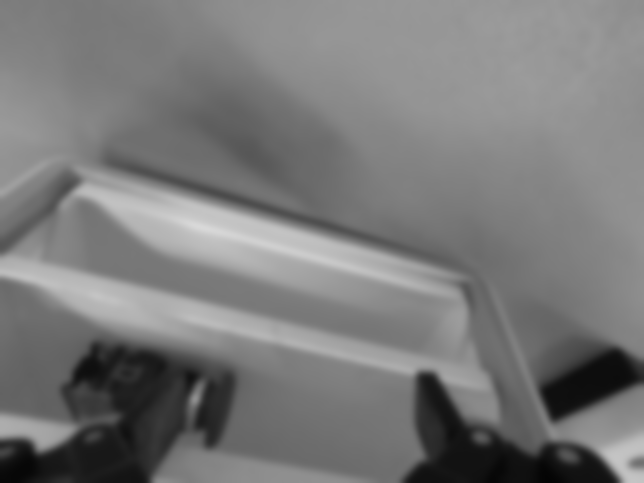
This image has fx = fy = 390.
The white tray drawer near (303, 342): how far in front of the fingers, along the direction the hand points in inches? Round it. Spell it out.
One inch
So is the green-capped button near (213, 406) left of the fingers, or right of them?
Left
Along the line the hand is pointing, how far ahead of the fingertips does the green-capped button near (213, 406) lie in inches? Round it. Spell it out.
One inch
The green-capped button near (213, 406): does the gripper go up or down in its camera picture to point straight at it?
Down
